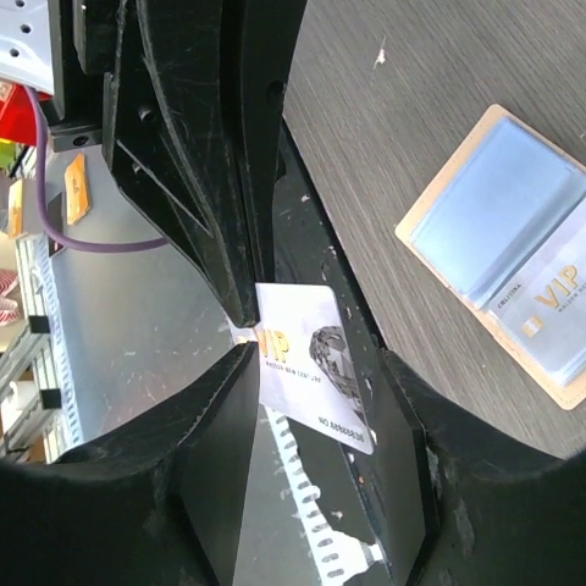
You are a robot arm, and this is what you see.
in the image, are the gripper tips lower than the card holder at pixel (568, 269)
Yep.

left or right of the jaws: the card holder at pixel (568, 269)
right

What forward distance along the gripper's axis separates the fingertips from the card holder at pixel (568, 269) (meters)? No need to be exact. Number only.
0.11

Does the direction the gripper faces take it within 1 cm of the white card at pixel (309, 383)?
Nope.

